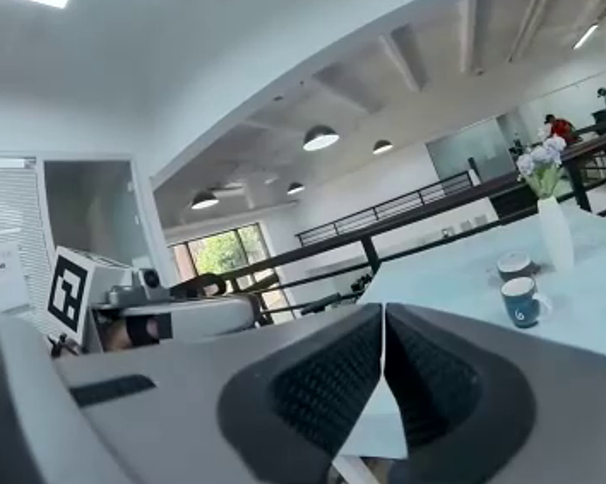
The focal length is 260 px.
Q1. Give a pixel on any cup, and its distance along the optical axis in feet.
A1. (x=519, y=305), 1.4 feet

